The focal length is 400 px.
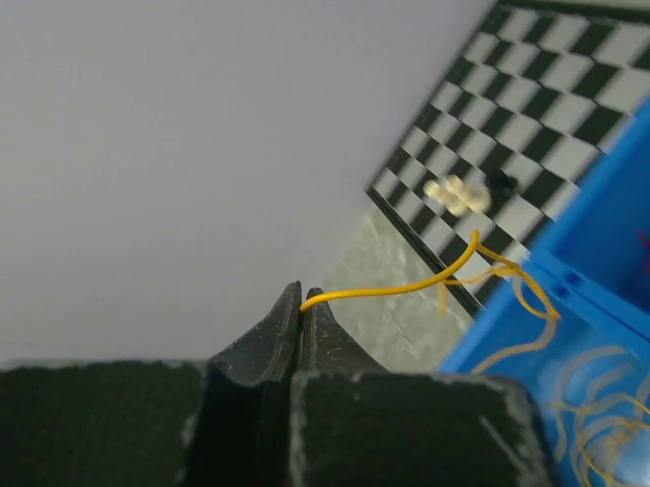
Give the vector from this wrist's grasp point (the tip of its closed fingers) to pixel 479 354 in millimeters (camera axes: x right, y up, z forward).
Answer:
(126, -66, 155)

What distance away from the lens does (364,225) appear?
637 mm

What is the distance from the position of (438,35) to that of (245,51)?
0.259 m

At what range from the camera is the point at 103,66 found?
43.0 centimetres

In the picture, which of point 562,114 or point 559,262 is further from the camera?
point 562,114

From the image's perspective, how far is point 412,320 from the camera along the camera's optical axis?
0.498 m

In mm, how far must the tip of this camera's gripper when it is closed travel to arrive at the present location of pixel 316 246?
507

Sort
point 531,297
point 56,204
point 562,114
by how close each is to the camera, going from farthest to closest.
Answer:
point 56,204, point 562,114, point 531,297

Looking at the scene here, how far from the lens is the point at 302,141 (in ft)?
1.814

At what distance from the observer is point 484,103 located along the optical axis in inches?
18.91

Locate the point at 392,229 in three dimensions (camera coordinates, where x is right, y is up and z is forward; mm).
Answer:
(100, 24, 579)

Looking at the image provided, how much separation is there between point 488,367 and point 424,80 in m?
0.410

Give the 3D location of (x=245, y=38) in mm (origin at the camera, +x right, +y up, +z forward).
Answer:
(-91, 243, 460)

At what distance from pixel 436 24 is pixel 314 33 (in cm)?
16.8

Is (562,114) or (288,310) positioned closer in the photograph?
(288,310)

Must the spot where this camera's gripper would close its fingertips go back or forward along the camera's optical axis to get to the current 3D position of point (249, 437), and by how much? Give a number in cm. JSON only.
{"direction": "back", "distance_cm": 9.6}

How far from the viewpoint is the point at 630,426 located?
29.1cm

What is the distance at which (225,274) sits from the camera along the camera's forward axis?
2.082ft

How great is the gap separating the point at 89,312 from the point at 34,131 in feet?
0.913

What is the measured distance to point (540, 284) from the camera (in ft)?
0.885

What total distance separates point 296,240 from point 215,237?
0.125 m

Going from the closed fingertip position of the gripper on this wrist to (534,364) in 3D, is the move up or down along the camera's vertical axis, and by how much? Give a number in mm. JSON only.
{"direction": "down", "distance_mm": 84}

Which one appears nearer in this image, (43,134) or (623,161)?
(623,161)

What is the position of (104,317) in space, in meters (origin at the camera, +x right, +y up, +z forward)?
(-0.338, -0.109, 0.607)

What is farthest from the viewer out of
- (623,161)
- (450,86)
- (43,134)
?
(450,86)

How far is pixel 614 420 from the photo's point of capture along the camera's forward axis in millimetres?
299

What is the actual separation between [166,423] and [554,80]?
496 millimetres
